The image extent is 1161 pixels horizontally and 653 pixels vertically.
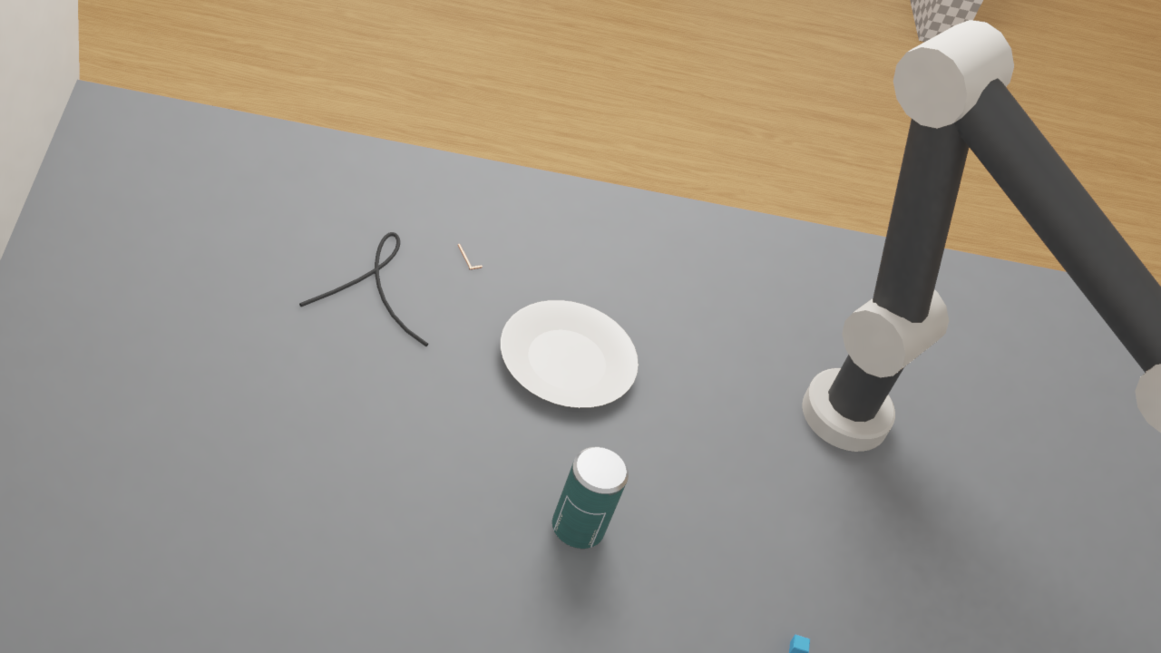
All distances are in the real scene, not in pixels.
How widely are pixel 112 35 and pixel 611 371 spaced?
1.99m

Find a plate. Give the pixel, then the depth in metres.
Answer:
(569, 354), 1.963 metres

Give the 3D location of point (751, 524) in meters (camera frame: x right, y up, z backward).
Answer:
(0.214, -0.248, -1.846)

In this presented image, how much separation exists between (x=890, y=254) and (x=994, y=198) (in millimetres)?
2123

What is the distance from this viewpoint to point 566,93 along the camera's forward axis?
12.021 ft

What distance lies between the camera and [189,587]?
160.9cm

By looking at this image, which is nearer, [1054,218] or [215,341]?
[1054,218]

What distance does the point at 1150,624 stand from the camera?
6.188 feet

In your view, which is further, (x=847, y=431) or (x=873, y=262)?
(x=873, y=262)

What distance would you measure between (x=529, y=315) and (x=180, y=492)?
20.77 inches

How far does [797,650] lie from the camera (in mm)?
1717

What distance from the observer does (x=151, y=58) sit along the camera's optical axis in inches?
133.77

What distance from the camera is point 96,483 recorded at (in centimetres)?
166.9

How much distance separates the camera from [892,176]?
3.74 metres

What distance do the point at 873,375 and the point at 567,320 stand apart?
16.39 inches

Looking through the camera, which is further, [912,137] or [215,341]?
[215,341]

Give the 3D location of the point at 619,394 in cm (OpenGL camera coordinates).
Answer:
(5.1, -8.9, -191.5)

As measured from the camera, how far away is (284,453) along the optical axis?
1.76 m
